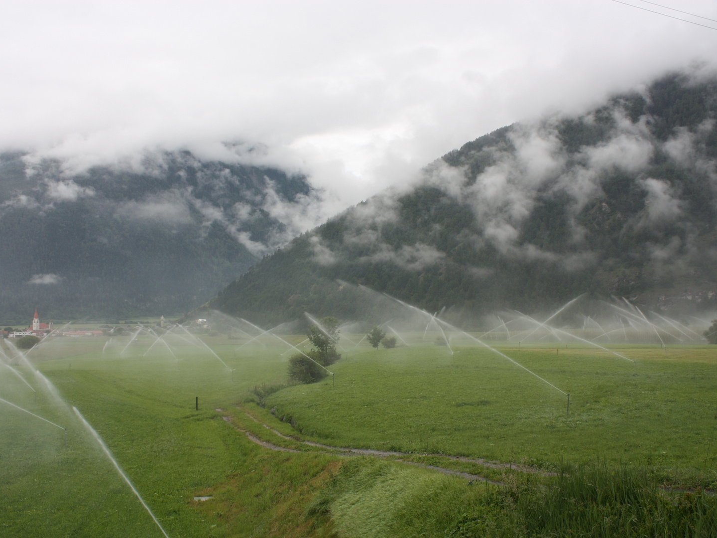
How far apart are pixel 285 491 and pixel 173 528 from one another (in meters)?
5.80

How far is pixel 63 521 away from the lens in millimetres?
21440

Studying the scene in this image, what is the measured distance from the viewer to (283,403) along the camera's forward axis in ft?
156

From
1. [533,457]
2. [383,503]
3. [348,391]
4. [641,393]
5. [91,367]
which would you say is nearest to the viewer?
[383,503]

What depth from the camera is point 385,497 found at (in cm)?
1904

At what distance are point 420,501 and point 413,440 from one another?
11633 mm

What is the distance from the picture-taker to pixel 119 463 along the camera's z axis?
1155 inches

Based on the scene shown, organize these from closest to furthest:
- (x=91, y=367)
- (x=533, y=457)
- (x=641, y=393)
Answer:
1. (x=533, y=457)
2. (x=641, y=393)
3. (x=91, y=367)

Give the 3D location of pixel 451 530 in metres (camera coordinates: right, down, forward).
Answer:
(3.31, 9.28, 15.12)

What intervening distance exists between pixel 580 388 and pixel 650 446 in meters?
18.1

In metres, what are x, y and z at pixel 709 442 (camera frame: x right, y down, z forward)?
(18.70, 9.27, 22.44)

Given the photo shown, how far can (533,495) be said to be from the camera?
14380 mm

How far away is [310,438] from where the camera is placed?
34.7m

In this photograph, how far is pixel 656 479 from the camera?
15.9 metres

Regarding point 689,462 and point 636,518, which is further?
point 689,462

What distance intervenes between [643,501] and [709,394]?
29849 millimetres

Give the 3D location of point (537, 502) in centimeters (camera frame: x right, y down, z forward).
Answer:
(583, 765, 1389)

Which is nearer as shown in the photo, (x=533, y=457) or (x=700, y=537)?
(x=700, y=537)

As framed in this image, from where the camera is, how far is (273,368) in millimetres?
78906

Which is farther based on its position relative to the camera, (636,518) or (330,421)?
(330,421)

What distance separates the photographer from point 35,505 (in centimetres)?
2265

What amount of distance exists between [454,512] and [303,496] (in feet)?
32.2

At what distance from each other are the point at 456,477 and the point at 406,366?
44118mm
